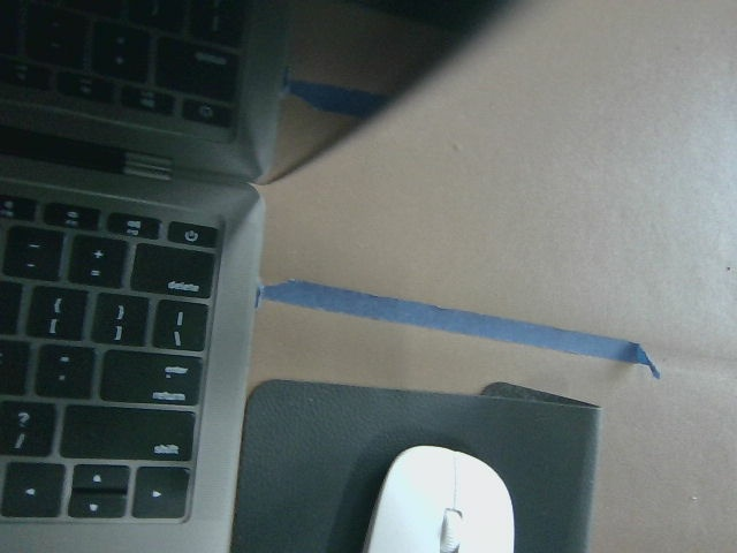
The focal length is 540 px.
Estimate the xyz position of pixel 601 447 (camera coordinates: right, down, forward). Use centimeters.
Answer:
(10.6, 7.7, 24.5)

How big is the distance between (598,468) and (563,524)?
3.4 cm

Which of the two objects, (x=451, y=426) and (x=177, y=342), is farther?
(x=451, y=426)

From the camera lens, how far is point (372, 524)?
19.6 centimetres

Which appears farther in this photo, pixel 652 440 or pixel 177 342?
pixel 652 440

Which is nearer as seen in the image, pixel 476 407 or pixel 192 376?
pixel 192 376

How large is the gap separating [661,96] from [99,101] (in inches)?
10.30

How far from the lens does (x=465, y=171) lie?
237 millimetres

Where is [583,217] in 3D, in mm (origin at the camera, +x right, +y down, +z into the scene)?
(101, -30, 253)

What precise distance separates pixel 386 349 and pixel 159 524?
0.335 ft

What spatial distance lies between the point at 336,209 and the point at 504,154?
84 mm

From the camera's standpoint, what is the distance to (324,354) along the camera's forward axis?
0.691 feet

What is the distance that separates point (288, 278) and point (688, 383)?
7.96 inches

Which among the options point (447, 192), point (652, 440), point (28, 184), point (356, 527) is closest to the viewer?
point (28, 184)

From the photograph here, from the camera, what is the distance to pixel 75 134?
18.3cm

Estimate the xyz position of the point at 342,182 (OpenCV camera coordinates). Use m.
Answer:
(-0.011, -0.040, 0.219)

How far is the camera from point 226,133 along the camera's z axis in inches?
7.75

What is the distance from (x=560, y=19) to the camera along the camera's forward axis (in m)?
0.260

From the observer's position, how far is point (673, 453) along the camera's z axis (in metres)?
0.256

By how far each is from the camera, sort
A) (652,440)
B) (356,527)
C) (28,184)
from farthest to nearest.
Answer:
(652,440) > (356,527) > (28,184)

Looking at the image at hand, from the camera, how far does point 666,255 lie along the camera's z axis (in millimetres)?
266

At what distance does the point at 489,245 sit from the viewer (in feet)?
0.777

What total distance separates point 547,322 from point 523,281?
22mm
